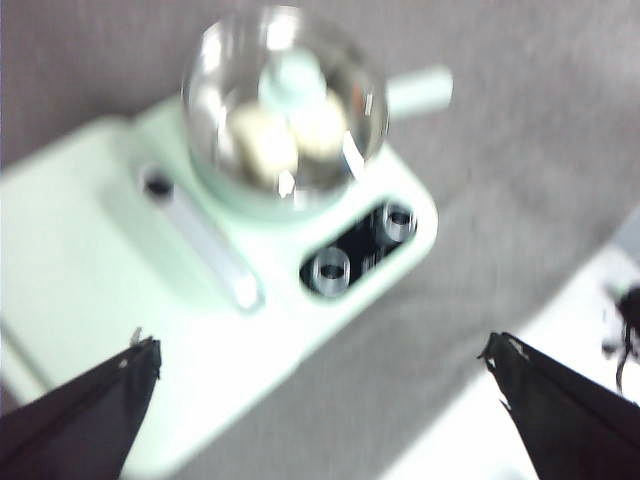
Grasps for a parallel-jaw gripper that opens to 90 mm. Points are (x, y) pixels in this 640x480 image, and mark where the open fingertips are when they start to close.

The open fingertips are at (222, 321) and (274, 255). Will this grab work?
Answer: No

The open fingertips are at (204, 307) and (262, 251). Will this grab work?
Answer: Yes

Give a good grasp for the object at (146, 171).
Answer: [[179, 262], [230, 224]]

